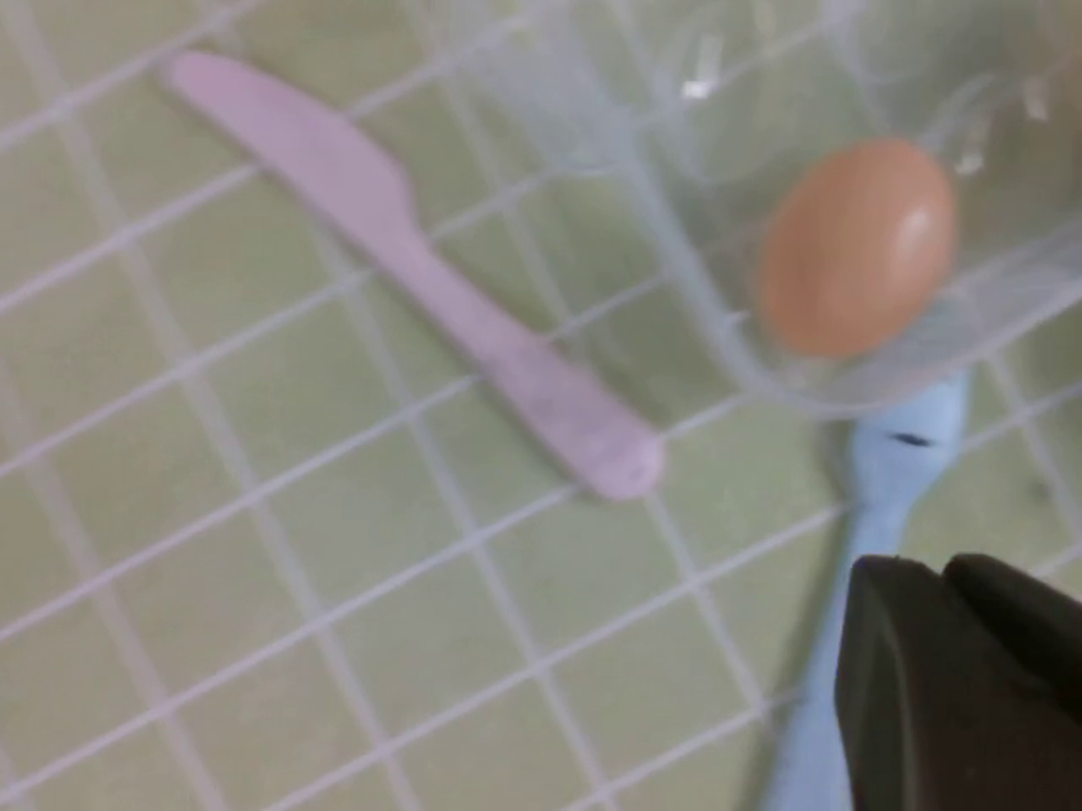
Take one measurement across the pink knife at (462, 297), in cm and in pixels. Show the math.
Actual size ≈ 16.9 cm
Opposite edges: (211, 54), (655, 483)
Size in the image = √((655 − 211)² + (483 − 54)²) = 617 px
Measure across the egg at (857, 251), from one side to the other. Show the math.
Actual size ≈ 4.1 cm
Opposite edges: (789, 193), (923, 309)
Size in the image = √((923 − 789)² + (309 − 193)²) = 177 px
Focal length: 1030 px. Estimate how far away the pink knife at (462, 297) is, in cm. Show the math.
Depth = focal length × actual size / size in the image = 1030 × 16.9 / 617 = 28.2 cm
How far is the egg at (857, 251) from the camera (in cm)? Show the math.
Depth = focal length × actual size / size in the image = 1030 × 4.1 / 177 = 23.9 cm
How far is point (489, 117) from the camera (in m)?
0.281
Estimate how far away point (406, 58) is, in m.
0.283
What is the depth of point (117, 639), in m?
0.289
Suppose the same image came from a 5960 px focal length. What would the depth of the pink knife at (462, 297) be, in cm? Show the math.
Depth = focal length × actual size / size in the image = 5960 × 16.9 / 617 = 163.2 cm
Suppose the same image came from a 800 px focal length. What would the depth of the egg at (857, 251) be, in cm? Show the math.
Depth = focal length × actual size / size in the image = 800 × 4.1 / 177 = 18.5 cm
